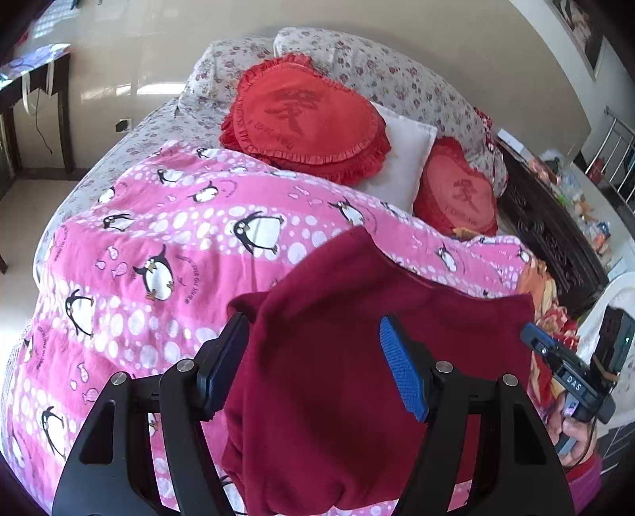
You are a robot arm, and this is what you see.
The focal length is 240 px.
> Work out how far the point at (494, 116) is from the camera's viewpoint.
The distance between the lens and the point at (494, 116) is 92.7 cm.
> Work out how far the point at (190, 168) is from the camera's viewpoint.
The distance between the lens and the point at (190, 168) is 38.9 cm.
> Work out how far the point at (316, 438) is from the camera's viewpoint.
The distance between the lens and the point at (316, 438) is 15.0 cm.
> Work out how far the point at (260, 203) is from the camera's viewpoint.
The distance between the lens and the point at (260, 203) is 27.0 cm.
